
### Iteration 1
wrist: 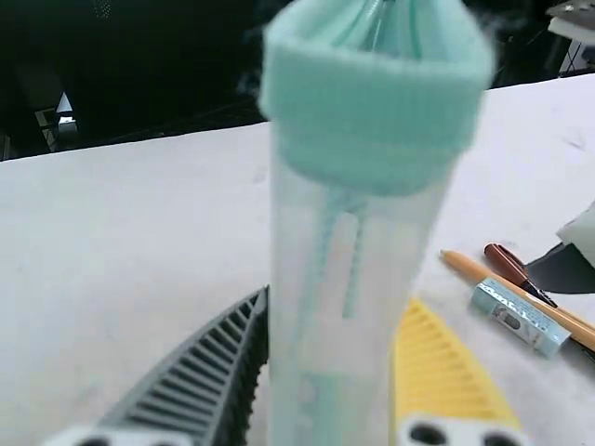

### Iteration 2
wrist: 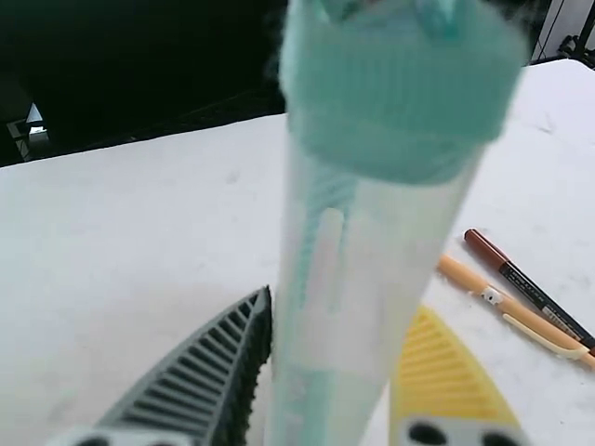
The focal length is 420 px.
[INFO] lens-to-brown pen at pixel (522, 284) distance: 30.3 centimetres
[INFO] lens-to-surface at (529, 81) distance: 60.0 centimetres
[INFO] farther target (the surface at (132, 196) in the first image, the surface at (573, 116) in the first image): the surface at (573, 116) in the first image
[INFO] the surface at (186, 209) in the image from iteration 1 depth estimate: 38.9 centimetres
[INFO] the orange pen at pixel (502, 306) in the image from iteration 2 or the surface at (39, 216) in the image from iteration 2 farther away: the surface at (39, 216) in the image from iteration 2
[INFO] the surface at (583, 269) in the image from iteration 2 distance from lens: 32.0 centimetres
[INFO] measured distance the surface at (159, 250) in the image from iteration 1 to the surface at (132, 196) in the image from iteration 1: 8.7 centimetres
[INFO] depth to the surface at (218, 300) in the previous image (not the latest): 30.6 centimetres
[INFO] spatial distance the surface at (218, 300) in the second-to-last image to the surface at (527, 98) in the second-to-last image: 51.3 centimetres
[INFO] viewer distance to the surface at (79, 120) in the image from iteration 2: 69.7 centimetres
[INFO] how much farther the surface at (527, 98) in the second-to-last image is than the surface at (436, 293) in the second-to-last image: 26.6 centimetres
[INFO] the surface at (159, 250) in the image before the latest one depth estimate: 34.7 centimetres
